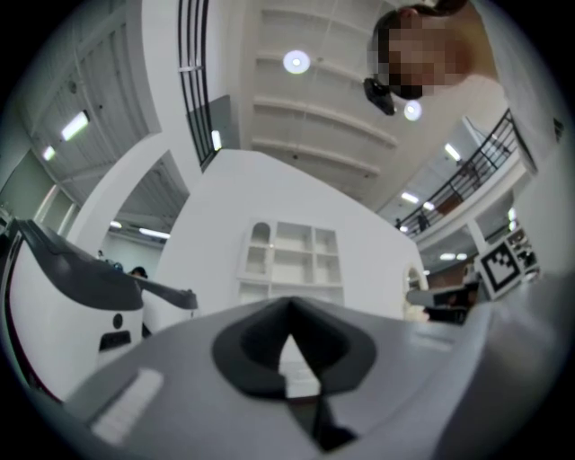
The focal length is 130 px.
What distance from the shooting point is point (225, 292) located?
1171 millimetres

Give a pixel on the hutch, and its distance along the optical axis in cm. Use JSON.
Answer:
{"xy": [292, 260], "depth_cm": 147.4}

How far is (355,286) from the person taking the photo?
143.5cm

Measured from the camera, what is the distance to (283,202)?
1.876 meters

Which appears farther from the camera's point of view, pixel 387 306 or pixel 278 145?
pixel 278 145

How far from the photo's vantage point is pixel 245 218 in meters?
1.623

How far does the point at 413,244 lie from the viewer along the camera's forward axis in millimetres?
2049

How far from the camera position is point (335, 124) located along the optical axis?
4.051 meters

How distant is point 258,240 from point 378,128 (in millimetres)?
6216

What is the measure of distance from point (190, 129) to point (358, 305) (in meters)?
3.256

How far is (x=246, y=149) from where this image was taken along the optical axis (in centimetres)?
420.4

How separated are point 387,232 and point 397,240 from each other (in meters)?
0.246

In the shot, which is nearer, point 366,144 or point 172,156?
point 172,156

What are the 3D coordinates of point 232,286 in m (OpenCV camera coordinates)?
(-0.551, 0.547, 1.214)

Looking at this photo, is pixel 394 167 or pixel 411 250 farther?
pixel 394 167

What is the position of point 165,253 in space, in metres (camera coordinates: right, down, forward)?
(-1.396, 0.267, 1.215)

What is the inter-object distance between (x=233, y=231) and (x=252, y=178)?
990 millimetres

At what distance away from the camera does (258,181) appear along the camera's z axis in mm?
2006
